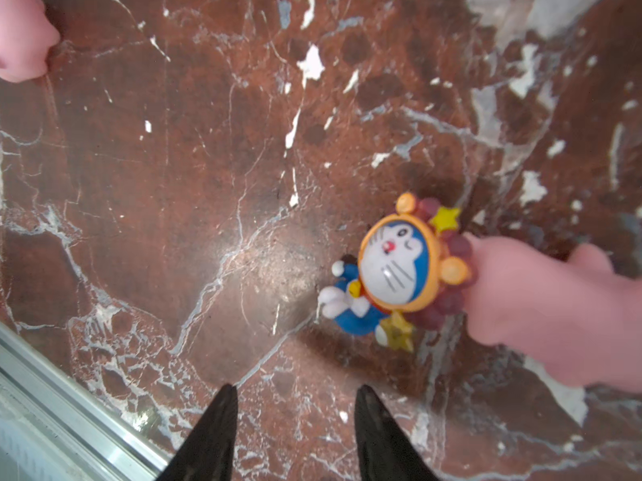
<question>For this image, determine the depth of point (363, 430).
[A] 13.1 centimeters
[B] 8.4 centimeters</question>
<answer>[B] 8.4 centimeters</answer>
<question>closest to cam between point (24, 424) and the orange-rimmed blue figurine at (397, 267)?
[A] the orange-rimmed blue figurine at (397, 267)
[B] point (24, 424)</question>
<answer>[A] the orange-rimmed blue figurine at (397, 267)</answer>
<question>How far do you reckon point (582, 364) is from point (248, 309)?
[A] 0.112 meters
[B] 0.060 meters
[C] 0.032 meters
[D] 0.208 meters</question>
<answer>[A] 0.112 meters</answer>
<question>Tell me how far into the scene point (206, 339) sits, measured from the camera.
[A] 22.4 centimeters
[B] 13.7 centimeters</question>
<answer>[B] 13.7 centimeters</answer>
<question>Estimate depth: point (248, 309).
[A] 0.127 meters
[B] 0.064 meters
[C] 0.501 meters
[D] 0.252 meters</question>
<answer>[A] 0.127 meters</answer>
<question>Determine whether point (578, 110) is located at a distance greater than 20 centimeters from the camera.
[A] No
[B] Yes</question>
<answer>[A] No</answer>
